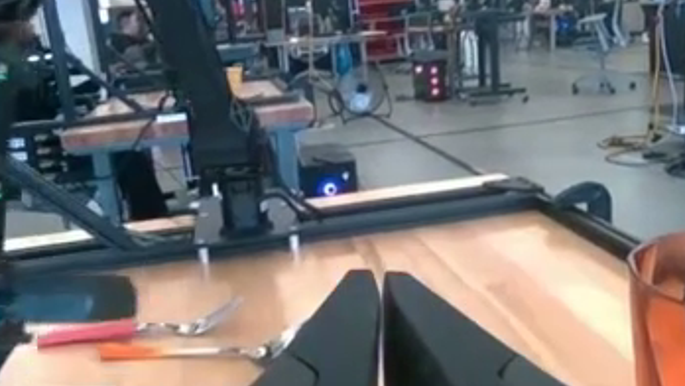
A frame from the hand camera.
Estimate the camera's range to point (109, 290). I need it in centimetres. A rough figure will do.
roughly 27 cm

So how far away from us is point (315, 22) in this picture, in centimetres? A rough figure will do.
roughly 485 cm

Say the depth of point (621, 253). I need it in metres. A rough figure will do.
roughly 0.65 m

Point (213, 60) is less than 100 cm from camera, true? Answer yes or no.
yes

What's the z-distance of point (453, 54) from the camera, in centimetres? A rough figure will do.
roughly 495 cm

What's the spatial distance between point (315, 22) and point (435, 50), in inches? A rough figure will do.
roughly 38 in

